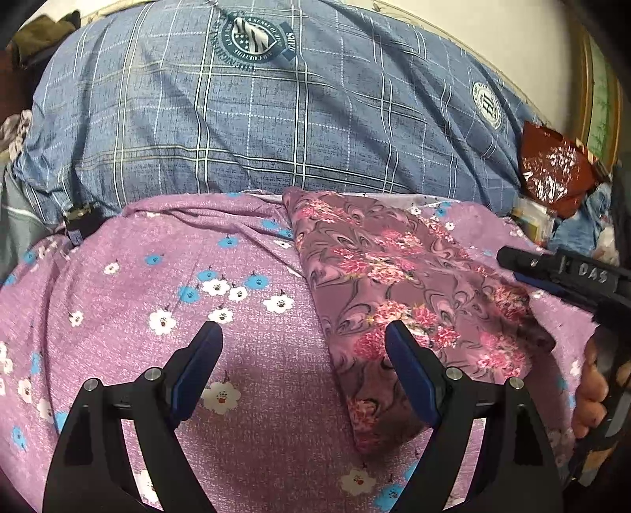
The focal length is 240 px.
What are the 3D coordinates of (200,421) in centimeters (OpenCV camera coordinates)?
(-6.1, 9.7, 11.1)

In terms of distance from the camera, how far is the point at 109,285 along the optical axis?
183 millimetres

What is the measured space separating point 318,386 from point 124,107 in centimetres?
44.1

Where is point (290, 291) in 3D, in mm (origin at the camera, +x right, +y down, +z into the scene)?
(-12, 30, 217)

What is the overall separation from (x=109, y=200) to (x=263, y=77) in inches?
12.00

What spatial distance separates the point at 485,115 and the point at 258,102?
515 mm

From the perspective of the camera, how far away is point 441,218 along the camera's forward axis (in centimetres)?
38.3

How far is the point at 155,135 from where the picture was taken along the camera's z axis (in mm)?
272

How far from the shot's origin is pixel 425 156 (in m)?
0.369

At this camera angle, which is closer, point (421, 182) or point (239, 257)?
point (239, 257)

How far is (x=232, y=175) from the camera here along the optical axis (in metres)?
0.324

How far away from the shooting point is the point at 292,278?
0.233m

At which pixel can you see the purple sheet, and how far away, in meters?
[118,300], 0.171 meters

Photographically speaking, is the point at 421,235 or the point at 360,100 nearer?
the point at 421,235

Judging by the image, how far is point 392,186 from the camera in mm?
379

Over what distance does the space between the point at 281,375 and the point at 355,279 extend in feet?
0.285

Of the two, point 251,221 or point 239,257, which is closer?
point 239,257

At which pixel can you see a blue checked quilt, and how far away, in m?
(244, 130), 0.305 m

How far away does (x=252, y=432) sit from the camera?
0.112 meters

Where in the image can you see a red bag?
(551, 170)
